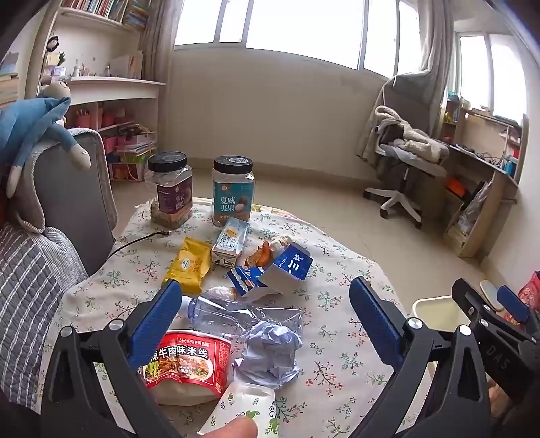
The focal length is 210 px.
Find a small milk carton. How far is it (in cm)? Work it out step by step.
Position in the image: (230, 246)
Opposite edges: (217, 238), (243, 246)
Span in pixels = √((243 - 217)² + (246 - 238)²) = 27 px
Physical span ≈ 5.5 cm
Depth = focal length · physical span / span in pixels = 210 · 5.5 / 27 = 42.8 cm
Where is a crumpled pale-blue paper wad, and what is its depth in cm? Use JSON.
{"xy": [273, 354], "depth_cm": 19.8}
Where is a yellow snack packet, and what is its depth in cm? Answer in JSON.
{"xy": [189, 266], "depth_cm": 36.4}
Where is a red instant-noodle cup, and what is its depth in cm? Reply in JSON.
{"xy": [189, 364], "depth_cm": 17.5}
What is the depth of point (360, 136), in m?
1.53
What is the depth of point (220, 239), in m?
0.41
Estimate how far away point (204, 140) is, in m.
1.55
